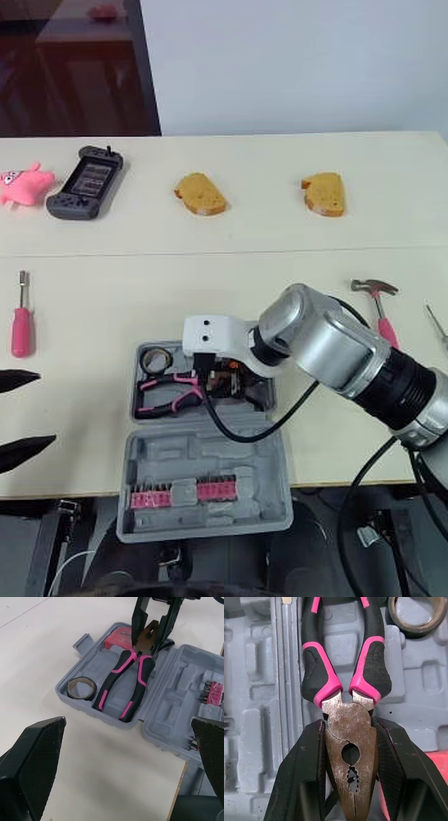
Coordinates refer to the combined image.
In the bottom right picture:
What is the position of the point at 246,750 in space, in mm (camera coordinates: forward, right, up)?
(133, -66, -31)

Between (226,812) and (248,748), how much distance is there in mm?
55

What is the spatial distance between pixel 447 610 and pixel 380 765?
12.1 cm

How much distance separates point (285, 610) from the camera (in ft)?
0.445

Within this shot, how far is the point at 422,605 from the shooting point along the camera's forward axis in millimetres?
132

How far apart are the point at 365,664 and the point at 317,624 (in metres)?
0.052

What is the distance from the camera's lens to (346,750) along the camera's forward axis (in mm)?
85

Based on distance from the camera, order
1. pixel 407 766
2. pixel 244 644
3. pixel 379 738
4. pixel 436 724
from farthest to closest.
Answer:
pixel 244 644 → pixel 436 724 → pixel 379 738 → pixel 407 766

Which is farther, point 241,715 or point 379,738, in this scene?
point 241,715

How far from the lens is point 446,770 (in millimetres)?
113

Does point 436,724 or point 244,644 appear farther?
point 244,644

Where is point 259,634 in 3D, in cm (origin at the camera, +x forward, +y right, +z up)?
(14.6, -6.2, 6.1)

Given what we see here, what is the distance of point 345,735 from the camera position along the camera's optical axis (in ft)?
0.279

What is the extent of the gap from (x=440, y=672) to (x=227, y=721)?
166 mm

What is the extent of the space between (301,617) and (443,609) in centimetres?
10.3

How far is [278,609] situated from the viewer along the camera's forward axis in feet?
0.442

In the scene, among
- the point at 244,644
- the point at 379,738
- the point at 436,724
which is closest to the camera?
the point at 379,738

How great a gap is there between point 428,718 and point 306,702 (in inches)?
3.41

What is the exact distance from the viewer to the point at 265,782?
132mm

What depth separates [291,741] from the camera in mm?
127

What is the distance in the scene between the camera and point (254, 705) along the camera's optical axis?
0.140 m

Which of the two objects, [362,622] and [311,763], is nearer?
[311,763]

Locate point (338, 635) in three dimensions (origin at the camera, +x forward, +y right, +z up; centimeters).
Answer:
(13.9, 0.2, 5.6)
